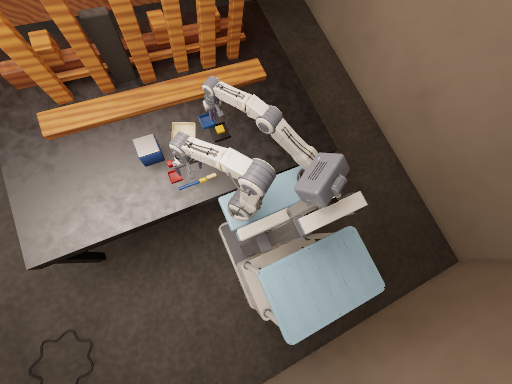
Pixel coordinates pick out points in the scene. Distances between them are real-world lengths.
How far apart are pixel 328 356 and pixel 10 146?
2.49 meters

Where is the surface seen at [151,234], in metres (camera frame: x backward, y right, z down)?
(-2.043, -0.882, 0.359)

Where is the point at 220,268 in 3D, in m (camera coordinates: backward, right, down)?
(-2.056, -0.302, 0.650)

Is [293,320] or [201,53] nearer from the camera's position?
[293,320]

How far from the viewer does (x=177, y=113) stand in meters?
1.56

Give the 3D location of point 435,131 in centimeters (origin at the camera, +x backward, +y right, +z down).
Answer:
(-216.9, 160.9, -54.2)

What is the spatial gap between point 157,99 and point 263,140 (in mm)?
709

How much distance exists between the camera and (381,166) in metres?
2.58

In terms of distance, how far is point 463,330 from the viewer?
148.8cm

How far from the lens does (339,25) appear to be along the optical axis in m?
2.71

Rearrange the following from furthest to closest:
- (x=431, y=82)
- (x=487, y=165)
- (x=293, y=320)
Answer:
(x=431, y=82)
(x=487, y=165)
(x=293, y=320)

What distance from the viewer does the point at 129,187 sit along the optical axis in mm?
1387

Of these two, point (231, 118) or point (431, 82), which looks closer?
point (231, 118)

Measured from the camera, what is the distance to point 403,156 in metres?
2.57

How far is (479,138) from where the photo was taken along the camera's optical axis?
1.88 m

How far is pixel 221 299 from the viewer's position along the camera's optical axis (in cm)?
199.4

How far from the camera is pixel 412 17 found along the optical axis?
2001 mm

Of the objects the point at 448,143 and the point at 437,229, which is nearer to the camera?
the point at 448,143

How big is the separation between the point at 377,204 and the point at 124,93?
236.9 centimetres

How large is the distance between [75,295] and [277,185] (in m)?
1.82

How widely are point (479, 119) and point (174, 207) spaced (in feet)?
7.55

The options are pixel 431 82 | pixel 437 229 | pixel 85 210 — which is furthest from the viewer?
pixel 437 229

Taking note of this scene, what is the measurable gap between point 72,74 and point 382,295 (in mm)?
2884
